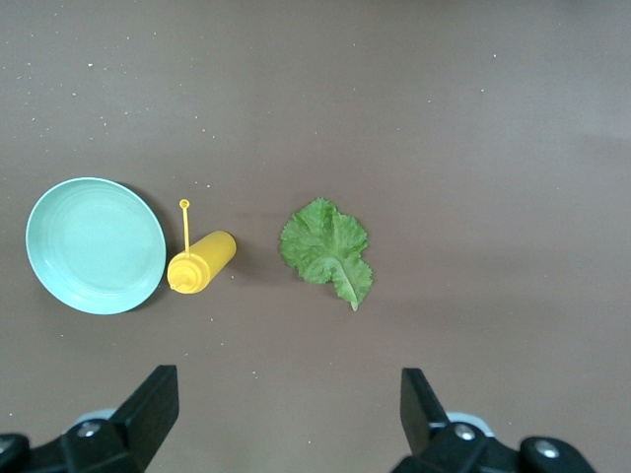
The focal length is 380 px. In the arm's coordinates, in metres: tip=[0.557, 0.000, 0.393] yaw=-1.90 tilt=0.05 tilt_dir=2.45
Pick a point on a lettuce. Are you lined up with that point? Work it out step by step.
Lettuce: pixel (322, 240)
Spot straight below the gripper: (312, 236)
Error right in the picture ≈ 0.014 m
Error up in the picture ≈ -0.007 m
Picture right, in the arm's axes = (cos(yaw), sin(yaw)) = (cos(-1.90), sin(-1.90)) = (-0.323, -0.946)
Picture up, in the arm's axes = (-sin(yaw), cos(yaw)) = (0.946, -0.323)
Move = error right · picture right + error up · picture up = 0.014 · (-0.323, -0.946) + (-0.007) · (0.946, -0.323) = (-0.011, -0.011) m
Goal = tip + move = (0.557, 0.000) + (-0.011, -0.011) = (0.546, -0.011) m
Distance to move = √((-0.011)² + (-0.011)²) = 0.016 m
Lined up (within 0.02 m)? 0.016 < 0.02, so yes
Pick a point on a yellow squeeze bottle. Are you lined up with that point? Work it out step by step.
Yellow squeeze bottle: pixel (193, 268)
Spot straight below the gripper: (312, 236)
Error right in the picture ≈ -0.125 m
Error up in the picture ≈ -0.013 m
Picture right, in the arm's axes = (cos(yaw), sin(yaw)) = (cos(-1.90), sin(-1.90)) = (-0.323, -0.946)
Picture up, in the arm's axes = (-sin(yaw), cos(yaw)) = (0.946, -0.323)
Move = error right · picture right + error up · picture up = -0.125 · (-0.323, -0.946) + (-0.013) · (0.946, -0.323) = (0.028, 0.122) m
Goal = tip + move = (0.557, 0.000) + (0.028, 0.122) = (0.585, 0.122) m
Distance to move = √(0.028² + 0.122²) = 0.125 m
Lined up (within 0.02 m)? 0.125 ≥ 0.02, so no
